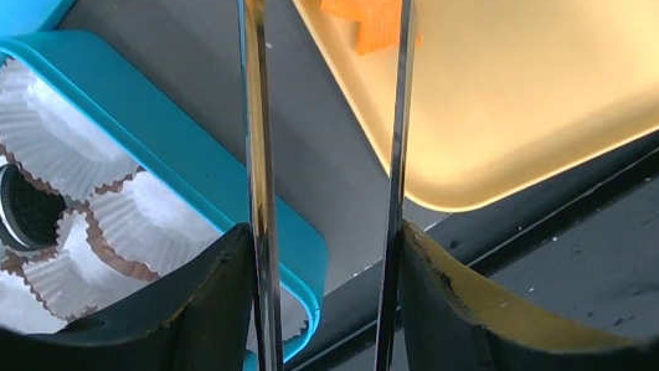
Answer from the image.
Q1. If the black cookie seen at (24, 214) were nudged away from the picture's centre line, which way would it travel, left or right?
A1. left

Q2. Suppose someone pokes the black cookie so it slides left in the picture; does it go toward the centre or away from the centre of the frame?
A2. away from the centre

